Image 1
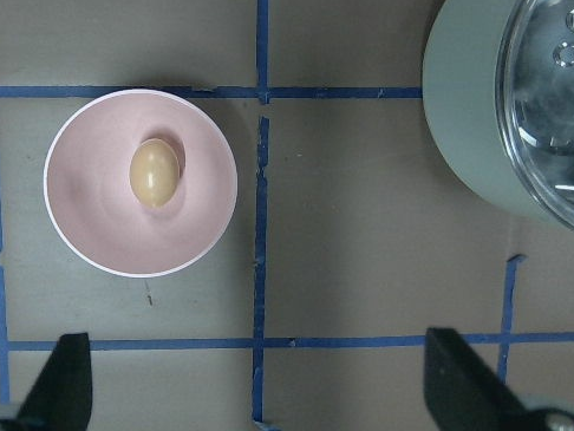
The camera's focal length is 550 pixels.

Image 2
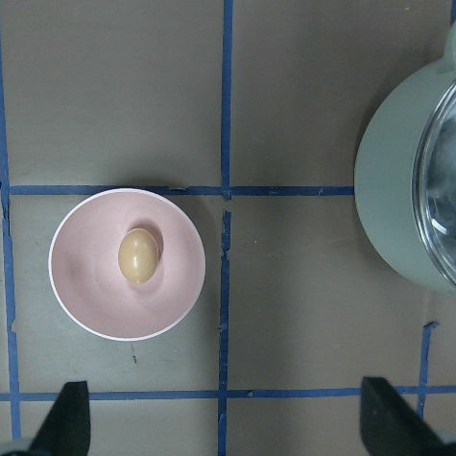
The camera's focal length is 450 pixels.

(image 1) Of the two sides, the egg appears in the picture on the left.
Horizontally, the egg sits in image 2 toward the left.
